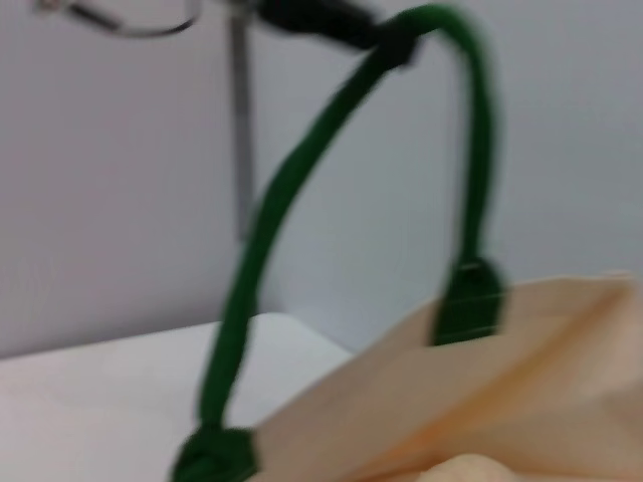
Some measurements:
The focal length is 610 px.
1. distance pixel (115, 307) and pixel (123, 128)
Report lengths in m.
0.229
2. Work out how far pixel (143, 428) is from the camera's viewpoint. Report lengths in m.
0.556
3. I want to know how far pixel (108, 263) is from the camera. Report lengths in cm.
77.3
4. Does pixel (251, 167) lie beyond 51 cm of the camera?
Yes.
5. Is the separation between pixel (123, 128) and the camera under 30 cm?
No.
